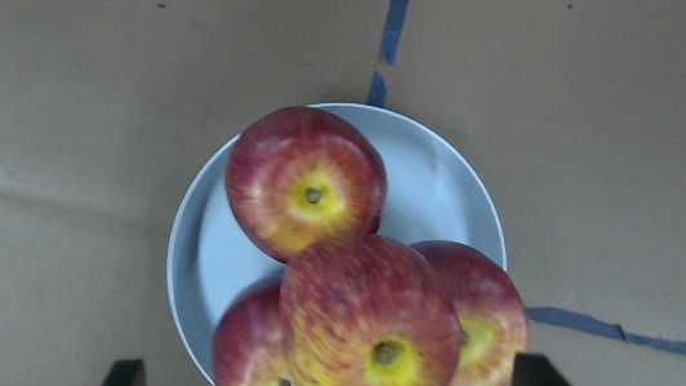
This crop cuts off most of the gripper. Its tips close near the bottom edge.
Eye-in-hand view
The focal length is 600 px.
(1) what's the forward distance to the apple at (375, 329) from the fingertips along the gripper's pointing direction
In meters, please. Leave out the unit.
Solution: 0.067
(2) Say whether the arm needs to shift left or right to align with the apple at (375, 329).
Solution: right
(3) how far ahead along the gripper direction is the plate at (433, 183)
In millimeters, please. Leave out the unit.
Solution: 184
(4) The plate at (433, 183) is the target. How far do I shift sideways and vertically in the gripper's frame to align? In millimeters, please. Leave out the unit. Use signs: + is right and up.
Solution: [+73, +23]
